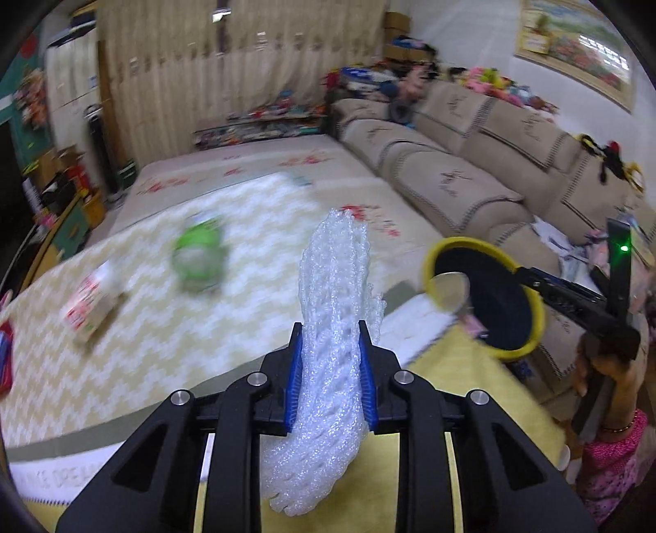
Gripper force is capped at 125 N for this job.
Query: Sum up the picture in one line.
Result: A wrist-view shot of a gripper holding bubble wrap above a covered table in a cluttered living room.
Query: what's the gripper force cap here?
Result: The gripper force is capped at 125 N.
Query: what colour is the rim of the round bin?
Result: The rim is yellow.
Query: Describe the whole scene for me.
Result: A black gripper holds a piece of clear bubble wrap over a table with a patterned cover in a living room. Behind it are a long beige sofa, patterned curtains and a framed picture on the wall. On the right, a person's hand holds a black device with a green light.
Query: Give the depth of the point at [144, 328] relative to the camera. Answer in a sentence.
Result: It's about 0.6ft away.
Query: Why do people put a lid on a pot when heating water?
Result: The lid traps heat and steam, so the water boils sooner.
